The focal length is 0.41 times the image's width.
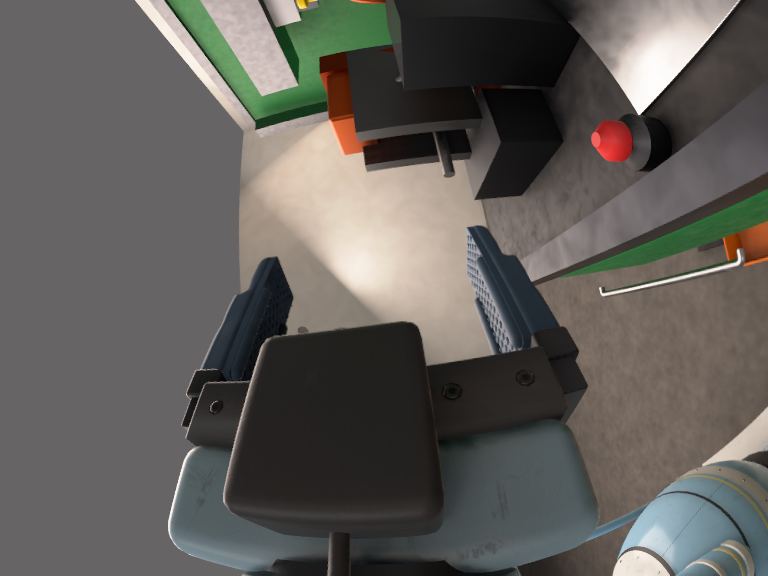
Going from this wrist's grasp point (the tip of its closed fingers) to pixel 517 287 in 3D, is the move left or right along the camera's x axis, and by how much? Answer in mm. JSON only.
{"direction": "right", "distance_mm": 53}

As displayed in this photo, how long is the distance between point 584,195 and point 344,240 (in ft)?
12.064

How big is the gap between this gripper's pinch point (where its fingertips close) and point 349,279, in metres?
3.756

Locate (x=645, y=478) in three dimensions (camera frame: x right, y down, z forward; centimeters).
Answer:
(140.2, 102.1, 102.4)

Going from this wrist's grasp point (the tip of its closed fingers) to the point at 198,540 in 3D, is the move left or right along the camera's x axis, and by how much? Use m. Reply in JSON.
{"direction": "left", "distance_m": 0.034}

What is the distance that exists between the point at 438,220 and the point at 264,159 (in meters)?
2.772

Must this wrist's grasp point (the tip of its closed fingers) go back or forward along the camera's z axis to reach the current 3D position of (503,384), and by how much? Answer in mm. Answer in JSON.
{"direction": "back", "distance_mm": 92}

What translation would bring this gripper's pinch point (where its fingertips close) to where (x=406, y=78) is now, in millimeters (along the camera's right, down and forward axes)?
(38, -296, 229)

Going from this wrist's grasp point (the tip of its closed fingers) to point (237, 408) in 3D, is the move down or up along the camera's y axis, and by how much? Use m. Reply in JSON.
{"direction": "down", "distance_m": 0.044}

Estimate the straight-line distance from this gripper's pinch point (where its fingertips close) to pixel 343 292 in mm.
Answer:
3750

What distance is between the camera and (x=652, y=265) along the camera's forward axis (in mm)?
1068

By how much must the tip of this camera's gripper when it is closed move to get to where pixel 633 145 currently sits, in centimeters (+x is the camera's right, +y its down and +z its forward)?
(25.7, -13.1, 6.2)

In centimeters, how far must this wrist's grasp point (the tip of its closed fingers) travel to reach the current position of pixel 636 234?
27.9

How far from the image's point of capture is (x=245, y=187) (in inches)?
165.68

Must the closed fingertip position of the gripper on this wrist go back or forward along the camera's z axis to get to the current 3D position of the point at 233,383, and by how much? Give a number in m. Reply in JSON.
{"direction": "back", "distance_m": 0.081}

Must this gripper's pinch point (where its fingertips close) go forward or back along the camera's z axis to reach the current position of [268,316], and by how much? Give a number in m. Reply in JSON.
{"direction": "back", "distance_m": 0.025}

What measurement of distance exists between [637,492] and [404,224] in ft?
11.989

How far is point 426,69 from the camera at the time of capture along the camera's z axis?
369 mm

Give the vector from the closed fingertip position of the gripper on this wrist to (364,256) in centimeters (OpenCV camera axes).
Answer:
(-24.1, -38.4, 375.2)

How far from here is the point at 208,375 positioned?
9.1cm
